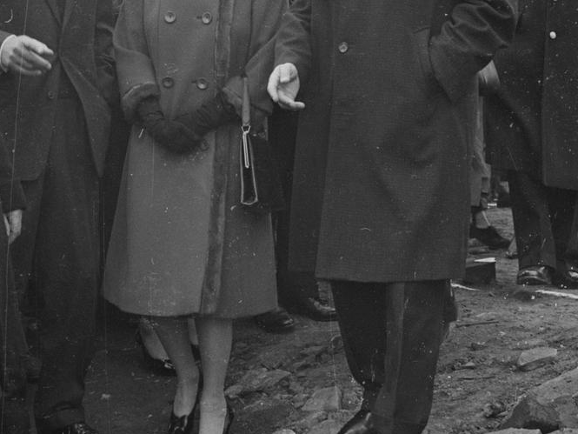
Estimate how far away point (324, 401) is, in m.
4.94
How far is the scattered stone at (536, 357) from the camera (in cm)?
492.2
